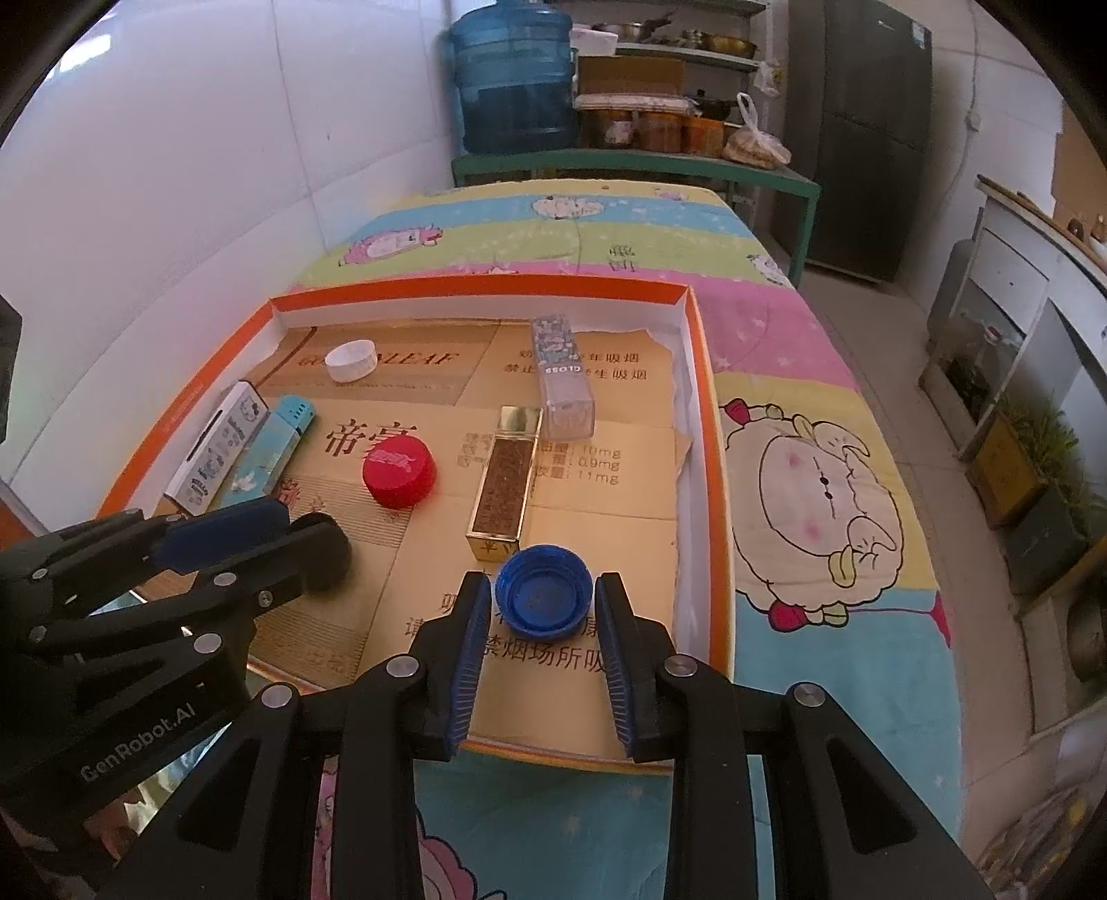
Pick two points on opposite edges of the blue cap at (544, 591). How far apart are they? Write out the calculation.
True size ≈ 3.1 cm
Opposite edges: (544, 545), (544, 641)
Size in the image = 641 - 545 = 96 px
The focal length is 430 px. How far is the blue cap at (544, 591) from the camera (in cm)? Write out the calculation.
Distance = focal length * true size / size in the image = 430 * 3.1 / 96 = 13.9 cm
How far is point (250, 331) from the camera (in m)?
0.246
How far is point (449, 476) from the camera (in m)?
0.173
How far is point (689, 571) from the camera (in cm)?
14.3
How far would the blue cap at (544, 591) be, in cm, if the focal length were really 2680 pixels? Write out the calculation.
Distance = focal length * true size / size in the image = 2680 * 3.1 / 96 = 86.5 cm
